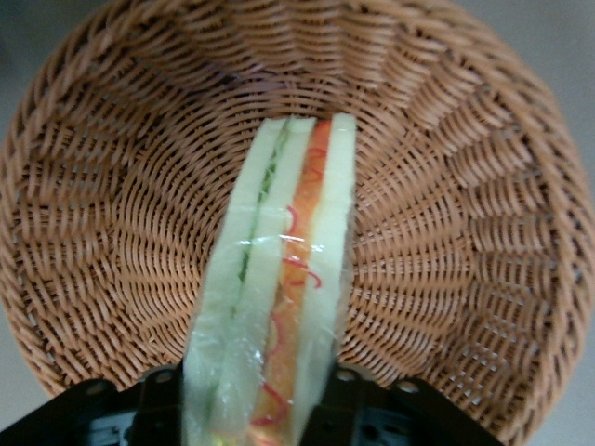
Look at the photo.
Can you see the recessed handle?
No.
